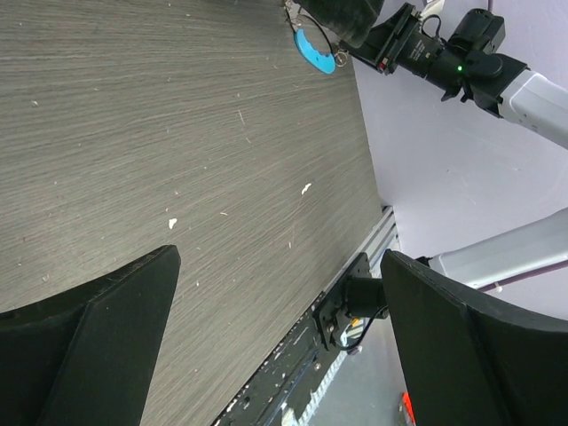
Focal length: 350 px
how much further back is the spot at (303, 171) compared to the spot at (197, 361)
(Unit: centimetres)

17.8 cm

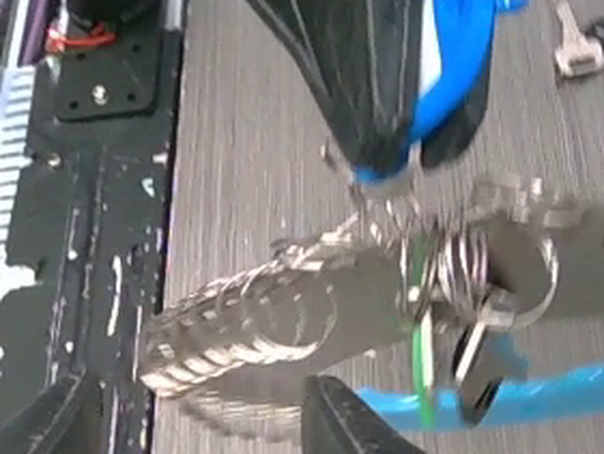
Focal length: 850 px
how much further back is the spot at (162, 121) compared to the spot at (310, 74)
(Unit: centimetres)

39.5 cm

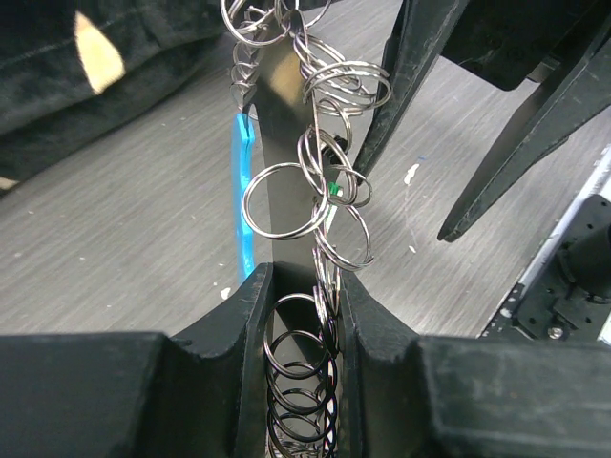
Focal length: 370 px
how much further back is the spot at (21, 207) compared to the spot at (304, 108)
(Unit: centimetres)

22.3 cm

